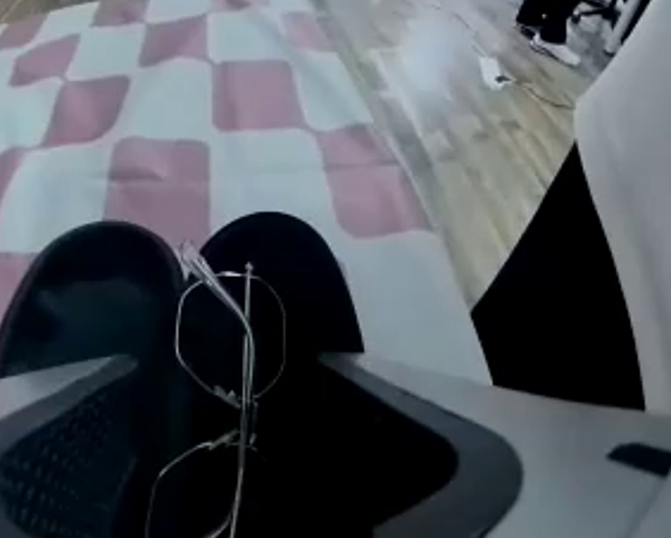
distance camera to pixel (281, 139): 9 in
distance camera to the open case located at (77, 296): 5 in
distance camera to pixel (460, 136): 51 in
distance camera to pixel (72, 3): 29 in
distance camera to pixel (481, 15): 72 in
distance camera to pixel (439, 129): 51 in
